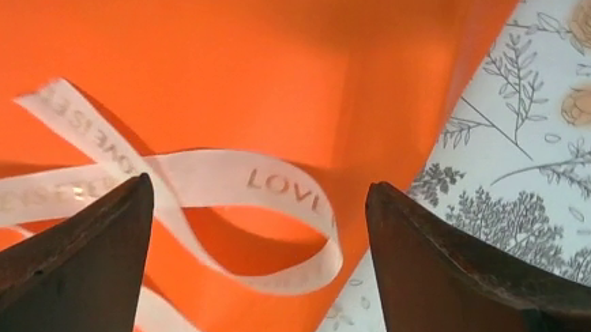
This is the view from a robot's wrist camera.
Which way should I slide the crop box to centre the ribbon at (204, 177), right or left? left
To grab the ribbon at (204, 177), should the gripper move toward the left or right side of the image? left
